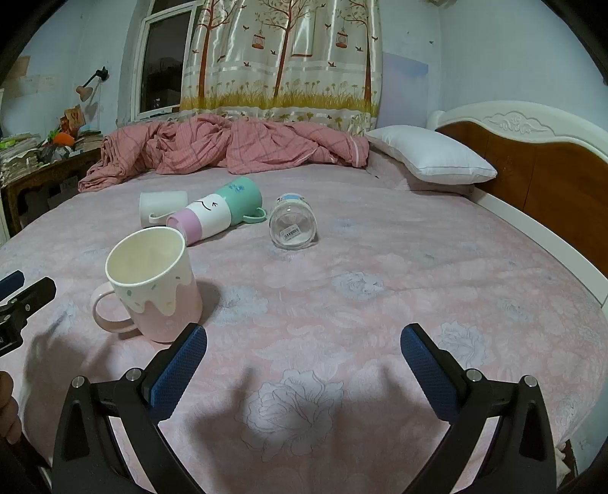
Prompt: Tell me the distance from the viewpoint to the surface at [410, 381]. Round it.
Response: The camera's distance to the surface at [410, 381] comes out to 7 inches.

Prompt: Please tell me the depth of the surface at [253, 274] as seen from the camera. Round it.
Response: From where the picture was taken, the surface at [253, 274] is about 12 inches away.

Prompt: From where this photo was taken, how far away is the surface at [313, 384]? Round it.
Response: The surface at [313, 384] is at a depth of 7 inches.

